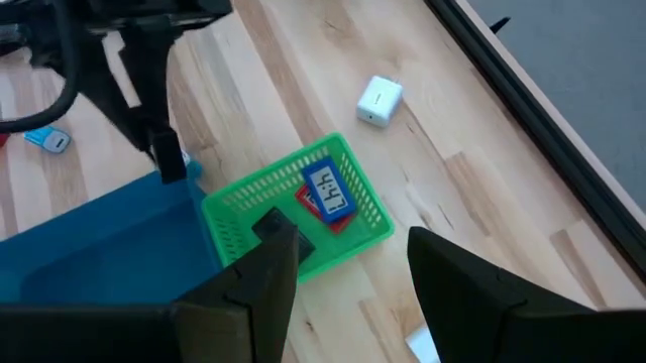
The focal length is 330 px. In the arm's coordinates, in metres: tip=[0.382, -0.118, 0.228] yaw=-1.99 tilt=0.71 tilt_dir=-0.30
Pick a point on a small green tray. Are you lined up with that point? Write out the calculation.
Small green tray: at (234, 207)
Going straight down, the gripper lands at: (359, 282)
Error right in the image ~ -0.128 m
Error up in the image ~ 0.076 m
Image right, in the arm's axes = (cos(yaw), sin(yaw)) = (cos(-1.99), sin(-1.99)) = (-0.407, -0.913)
Image up, in the arm's axes = (-sin(yaw), cos(yaw)) = (0.913, -0.407)
Move = error right * image right + error up * image up = -0.128 * (-0.407, -0.913) + 0.076 * (0.913, -0.407) = (0.121, 0.086) m
New position = tip + move = (0.382, -0.118) + (0.121, 0.086) = (0.503, -0.032) m
Distance to move = sqrt(0.121**2 + 0.086**2) = 0.148 m
Lined up (within 0.02 m)? 0.148 >= 0.02, so no
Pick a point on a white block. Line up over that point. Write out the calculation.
White block: at (380, 100)
Going straight down, the gripper lands at: (359, 282)
Error right in the image ~ 0.030 m
Error up in the image ~ 0.191 m
Image right, in the arm's axes = (cos(yaw), sin(yaw)) = (cos(-1.99), sin(-1.99)) = (-0.407, -0.913)
Image up, in the arm's axes = (-sin(yaw), cos(yaw)) = (0.913, -0.407)
Move = error right * image right + error up * image up = 0.030 * (-0.407, -0.913) + 0.191 * (0.913, -0.407) = (0.162, -0.105) m
New position = tip + move = (0.382, -0.118) + (0.162, -0.105) = (0.544, -0.223) m
Distance to move = sqrt(0.162**2 + (-0.105)**2) = 0.193 m
Lined up before moving (within 0.02 m)? 0.193 >= 0.02, so no
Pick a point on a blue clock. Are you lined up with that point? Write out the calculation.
Blue clock: at (321, 175)
Going straight down, the gripper lands at: (359, 282)
Error right in the image ~ -0.035 m
Error up in the image ~ 0.104 m
Image right, in the arm's axes = (cos(yaw), sin(yaw)) = (cos(-1.99), sin(-1.99)) = (-0.407, -0.913)
Image up, in the arm's axes = (-sin(yaw), cos(yaw)) = (0.913, -0.407)
Move = error right * image right + error up * image up = -0.035 * (-0.407, -0.913) + 0.104 * (0.913, -0.407) = (0.109, -0.010) m
New position = tip + move = (0.382, -0.118) + (0.109, -0.010) = (0.491, -0.128) m
Distance to move = sqrt(0.109**2 + (-0.010)**2) = 0.109 m
Lined up (within 0.02 m)? 0.109 >= 0.02, so no
